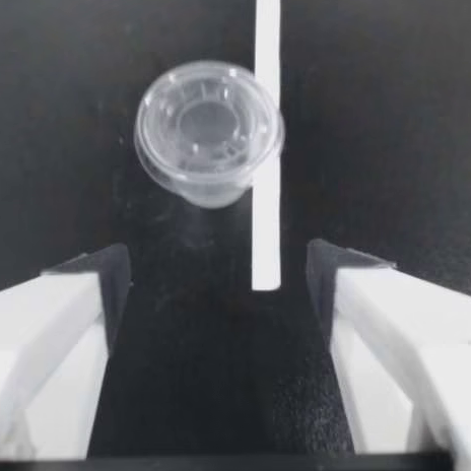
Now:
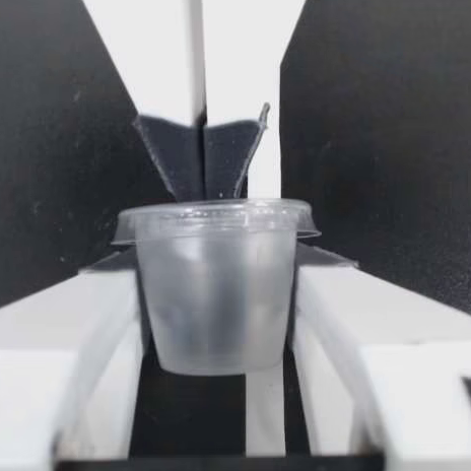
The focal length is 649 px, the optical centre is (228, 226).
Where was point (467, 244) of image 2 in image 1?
[404, 142]
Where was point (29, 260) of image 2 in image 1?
[105, 152]
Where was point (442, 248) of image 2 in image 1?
[387, 144]
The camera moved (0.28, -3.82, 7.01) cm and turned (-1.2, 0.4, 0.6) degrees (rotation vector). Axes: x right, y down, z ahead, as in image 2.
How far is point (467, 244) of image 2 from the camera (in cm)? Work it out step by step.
In image 1: (404, 142)
Lens distortion: small
With the camera's turn undone = (404, 142) rotated by (1.2, -0.4, -0.6) degrees = (399, 126)
Shift in y = 126 − 244 = -118 px
Pixels from centre = 126 − 226 = -100 px
Depth = (focal length × move down − pixels from centre × move ahead) / shift = (649 × (-3.82) − (-100) × 7.01) / (-118) = (-2479.18 − (-701)) / (-118) = -1778.18 / (-118) = 15.1 cm
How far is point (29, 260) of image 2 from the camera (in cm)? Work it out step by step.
In image 1: (105, 152)
Lens distortion: small
With the camera's turn undone = (105, 152) rotated by (1.2, -0.4, -0.6) degrees = (99, 139)
Shift in y = 139 − 260 = -121 px
Pixels from centre = 139 − 226 = -87 px
Depth = (focal length × move down − pixels from centre × move ahead) / shift = (649 × (-3.82) − (-87) × 7.01) / (-121) = (-2479.18 − (-609.87)) / (-121) = -1869.31 / (-121) = 15.4 cm
